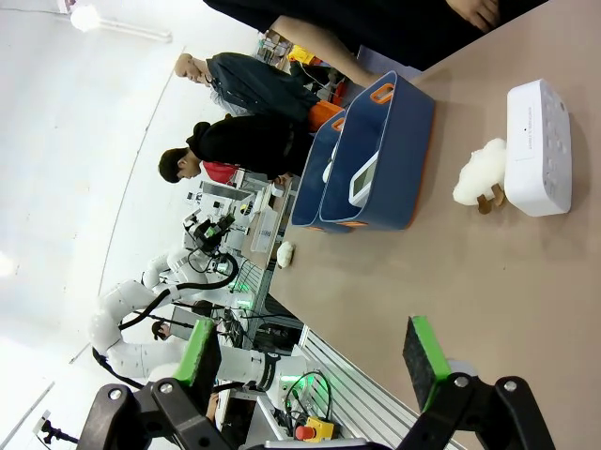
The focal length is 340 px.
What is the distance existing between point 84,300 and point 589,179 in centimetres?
567.0

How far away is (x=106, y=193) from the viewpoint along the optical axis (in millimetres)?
4443

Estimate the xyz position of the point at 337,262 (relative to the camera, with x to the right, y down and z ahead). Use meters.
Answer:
(0.083, 0.071, 0.766)

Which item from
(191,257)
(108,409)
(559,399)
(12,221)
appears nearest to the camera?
(108,409)

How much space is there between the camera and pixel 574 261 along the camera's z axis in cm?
25.1

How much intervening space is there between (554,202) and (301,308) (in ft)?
2.355

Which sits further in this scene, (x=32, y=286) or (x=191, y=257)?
(x=32, y=286)

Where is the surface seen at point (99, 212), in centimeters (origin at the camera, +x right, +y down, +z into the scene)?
(-300.3, -28.7, 443.8)

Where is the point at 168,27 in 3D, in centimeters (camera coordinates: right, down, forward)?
(-199.1, -306.7, 419.0)

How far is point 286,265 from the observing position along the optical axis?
1115mm

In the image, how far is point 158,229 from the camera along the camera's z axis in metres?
4.838

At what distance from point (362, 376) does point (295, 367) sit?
13.22 inches

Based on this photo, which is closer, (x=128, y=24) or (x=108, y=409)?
(x=108, y=409)

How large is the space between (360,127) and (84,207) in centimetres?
493.6

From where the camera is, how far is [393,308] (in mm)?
518

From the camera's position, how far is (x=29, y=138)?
375.8 centimetres

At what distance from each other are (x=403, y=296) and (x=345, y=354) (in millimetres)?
186

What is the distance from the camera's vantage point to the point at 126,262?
4.694m

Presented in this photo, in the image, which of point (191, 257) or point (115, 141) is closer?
point (191, 257)

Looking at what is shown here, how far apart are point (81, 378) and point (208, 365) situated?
4.768m

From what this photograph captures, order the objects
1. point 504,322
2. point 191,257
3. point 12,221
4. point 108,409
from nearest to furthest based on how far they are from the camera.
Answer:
point 108,409
point 504,322
point 191,257
point 12,221

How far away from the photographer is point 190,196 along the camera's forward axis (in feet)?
15.238

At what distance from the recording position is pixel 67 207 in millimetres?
4212
